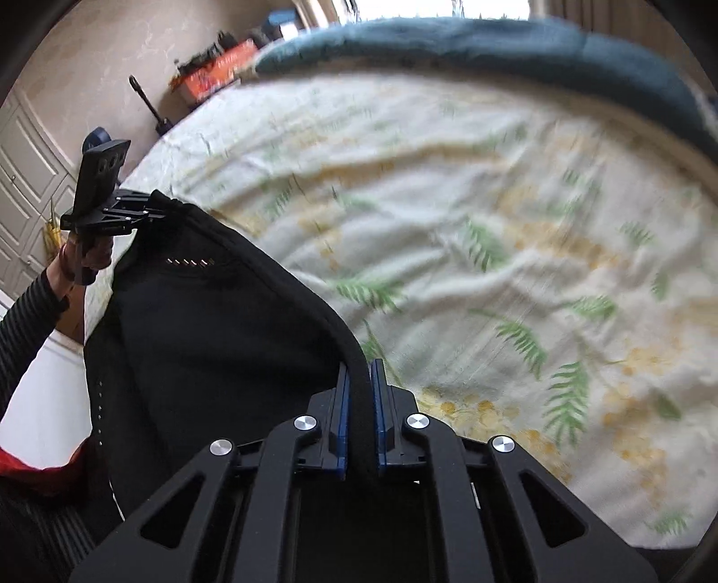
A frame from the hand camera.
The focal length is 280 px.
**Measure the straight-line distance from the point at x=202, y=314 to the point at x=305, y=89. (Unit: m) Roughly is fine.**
~0.55 m

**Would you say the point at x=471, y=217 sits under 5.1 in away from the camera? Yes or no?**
no

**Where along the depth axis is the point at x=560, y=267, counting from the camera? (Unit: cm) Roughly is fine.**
~15 cm

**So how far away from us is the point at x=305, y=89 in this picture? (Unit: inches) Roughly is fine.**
~18 in

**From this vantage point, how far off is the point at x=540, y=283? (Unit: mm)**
~153 mm

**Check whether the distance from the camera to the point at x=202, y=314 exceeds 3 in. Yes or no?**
yes

